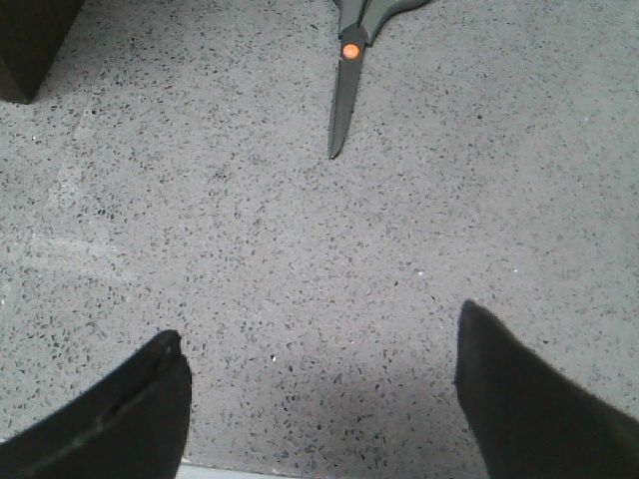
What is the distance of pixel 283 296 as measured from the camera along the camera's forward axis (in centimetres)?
24.6

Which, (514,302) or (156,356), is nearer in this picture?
(156,356)

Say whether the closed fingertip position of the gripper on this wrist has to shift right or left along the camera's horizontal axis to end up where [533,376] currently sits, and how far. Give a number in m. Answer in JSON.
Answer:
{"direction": "right", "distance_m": 0.035}

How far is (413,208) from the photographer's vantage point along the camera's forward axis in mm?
279

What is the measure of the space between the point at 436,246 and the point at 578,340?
0.085m

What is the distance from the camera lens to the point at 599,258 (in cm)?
27.9

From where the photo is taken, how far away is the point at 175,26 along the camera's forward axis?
319 mm

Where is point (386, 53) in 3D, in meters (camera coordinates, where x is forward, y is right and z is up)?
(0.332, 0.047, 0.117)

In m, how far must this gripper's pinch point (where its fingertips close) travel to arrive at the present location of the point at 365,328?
0.130

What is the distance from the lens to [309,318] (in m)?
0.243

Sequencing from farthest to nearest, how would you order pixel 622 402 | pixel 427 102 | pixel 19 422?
pixel 427 102 > pixel 622 402 > pixel 19 422

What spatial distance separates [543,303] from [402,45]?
19.1 centimetres

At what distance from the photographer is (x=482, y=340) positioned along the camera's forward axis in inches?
3.99

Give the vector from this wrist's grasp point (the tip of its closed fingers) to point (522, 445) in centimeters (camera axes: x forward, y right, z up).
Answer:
(-3.1, 3.2, -0.6)

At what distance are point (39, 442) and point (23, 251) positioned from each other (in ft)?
0.653

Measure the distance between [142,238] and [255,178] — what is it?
68mm

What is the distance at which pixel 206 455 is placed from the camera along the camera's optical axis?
8.31 inches

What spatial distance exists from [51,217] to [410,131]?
0.207 metres

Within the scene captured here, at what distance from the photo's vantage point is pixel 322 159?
0.287m

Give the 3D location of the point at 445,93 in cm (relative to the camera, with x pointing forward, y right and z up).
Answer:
(32.2, 8.4, 8.8)

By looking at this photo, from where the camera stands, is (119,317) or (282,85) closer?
(119,317)

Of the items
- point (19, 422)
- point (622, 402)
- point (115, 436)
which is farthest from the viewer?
point (622, 402)

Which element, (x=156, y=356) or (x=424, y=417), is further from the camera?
(x=424, y=417)

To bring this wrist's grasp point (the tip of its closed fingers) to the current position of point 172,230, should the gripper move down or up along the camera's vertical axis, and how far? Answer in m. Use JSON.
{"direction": "up", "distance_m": 0.031}

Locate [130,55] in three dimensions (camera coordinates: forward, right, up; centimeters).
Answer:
(30.3, -11.4, 10.6)

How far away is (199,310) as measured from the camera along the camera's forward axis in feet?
0.781

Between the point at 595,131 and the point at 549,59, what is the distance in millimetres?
64
